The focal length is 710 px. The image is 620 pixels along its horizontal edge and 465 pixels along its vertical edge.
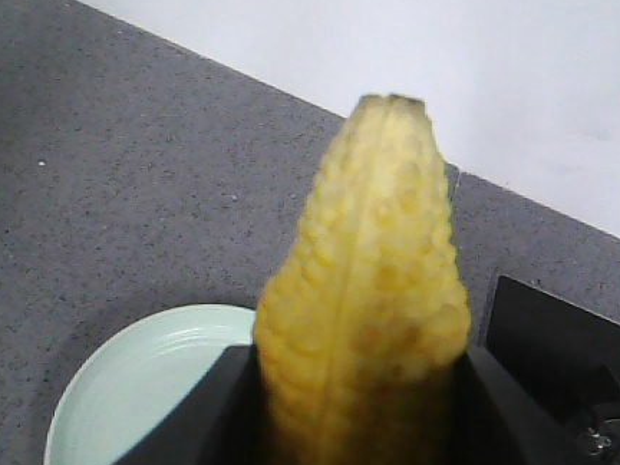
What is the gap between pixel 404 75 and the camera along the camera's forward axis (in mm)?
607

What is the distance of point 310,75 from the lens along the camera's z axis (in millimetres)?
644

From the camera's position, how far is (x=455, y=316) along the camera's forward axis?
10.7 centimetres

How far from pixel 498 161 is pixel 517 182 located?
0.03 metres

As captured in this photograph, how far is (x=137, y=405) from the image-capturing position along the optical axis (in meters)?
0.47

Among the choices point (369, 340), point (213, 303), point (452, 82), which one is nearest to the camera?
point (369, 340)

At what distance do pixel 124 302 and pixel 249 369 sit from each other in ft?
1.42

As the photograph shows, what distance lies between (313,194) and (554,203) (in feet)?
1.95

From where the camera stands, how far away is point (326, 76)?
63.9 centimetres

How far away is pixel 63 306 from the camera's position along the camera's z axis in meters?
0.51

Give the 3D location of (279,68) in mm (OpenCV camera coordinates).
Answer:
(-28, -150, 650)

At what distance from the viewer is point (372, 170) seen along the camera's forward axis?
0.334 ft

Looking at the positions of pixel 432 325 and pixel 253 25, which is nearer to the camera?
pixel 432 325

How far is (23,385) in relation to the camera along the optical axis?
474 mm

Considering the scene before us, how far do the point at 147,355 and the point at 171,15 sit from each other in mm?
322

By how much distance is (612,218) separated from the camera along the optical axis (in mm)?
648

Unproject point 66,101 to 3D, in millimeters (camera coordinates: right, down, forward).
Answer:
(-202, -110, 610)

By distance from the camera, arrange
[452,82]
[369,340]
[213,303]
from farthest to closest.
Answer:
[452,82] → [213,303] → [369,340]

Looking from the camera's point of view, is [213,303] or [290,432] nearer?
[290,432]

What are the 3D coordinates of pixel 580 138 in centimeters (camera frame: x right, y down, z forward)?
(23.0, -8.0, 59.2)

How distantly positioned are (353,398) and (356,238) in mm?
23

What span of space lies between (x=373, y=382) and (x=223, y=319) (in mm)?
412

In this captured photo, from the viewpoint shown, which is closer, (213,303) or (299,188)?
(213,303)
